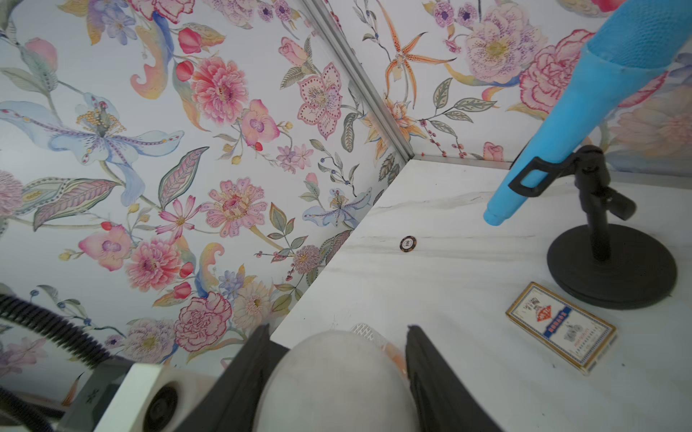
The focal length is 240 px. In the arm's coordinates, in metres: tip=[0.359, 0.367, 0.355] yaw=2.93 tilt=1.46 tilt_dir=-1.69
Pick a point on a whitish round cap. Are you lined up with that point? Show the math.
Whitish round cap: at (336, 373)
Where the gripper would land if lowered straight down: (339, 344)
Offset right in the image ~ 0.006 m
Offset up in the image ~ -0.014 m
Image right, in the arm's axes = (cos(yaw), sin(yaw)) = (cos(2.93), sin(2.93)) = (-0.978, 0.210)
Image up, in the arm's axes = (-sin(yaw), cos(yaw)) = (-0.210, -0.978)
Move = offset right * image right + offset up * image up = 0.006 * (-0.978, 0.210) + (-0.014) * (-0.210, -0.978) = (-0.003, 0.015) m
Goal = tip + move = (0.359, 0.367) + (-0.003, 0.015) = (0.356, 0.382) m
Length of the move = sqrt((-0.003)**2 + 0.015**2) = 0.015 m
Lined up (within 0.02 m)? 0.015 < 0.02, so yes
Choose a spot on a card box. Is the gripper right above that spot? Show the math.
Card box: at (562, 328)
Where the gripper would land if lowered straight down: (339, 344)
Offset right in the image ~ 0.104 m
Offset up in the image ~ 0.117 m
Image right, in the arm's axes = (cos(yaw), sin(yaw)) = (cos(2.93), sin(2.93)) = (-0.978, 0.210)
Image up, in the arm's axes = (-sin(yaw), cos(yaw)) = (-0.210, -0.978)
Move = offset right * image right + offset up * image up = 0.104 * (-0.978, 0.210) + 0.117 * (-0.210, -0.978) = (-0.126, -0.093) m
Goal = tip + move = (0.359, 0.367) + (-0.126, -0.093) = (0.233, 0.274) m
Length of the move = sqrt((-0.126)**2 + (-0.093)**2) = 0.157 m
Lined up (within 0.02 m)? 0.157 >= 0.02, so no
